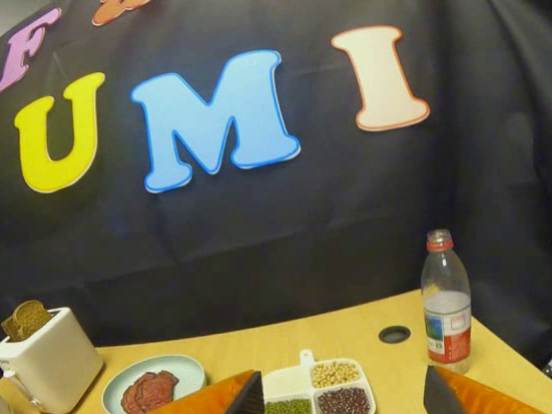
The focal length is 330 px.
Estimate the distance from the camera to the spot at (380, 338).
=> 48.3 cm
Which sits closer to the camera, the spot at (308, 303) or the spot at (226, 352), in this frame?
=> the spot at (226, 352)
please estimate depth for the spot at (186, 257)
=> 71.0 cm
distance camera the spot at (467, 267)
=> 62.9 cm
